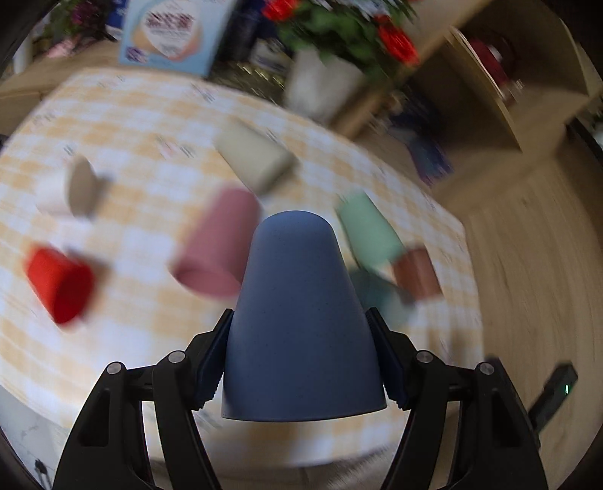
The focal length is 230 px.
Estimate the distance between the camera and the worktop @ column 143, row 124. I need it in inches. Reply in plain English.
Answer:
I'd estimate 10.3 in.
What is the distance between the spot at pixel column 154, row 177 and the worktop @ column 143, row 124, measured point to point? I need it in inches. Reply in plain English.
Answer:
Around 4.8 in.
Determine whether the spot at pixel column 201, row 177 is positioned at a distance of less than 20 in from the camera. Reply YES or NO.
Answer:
YES
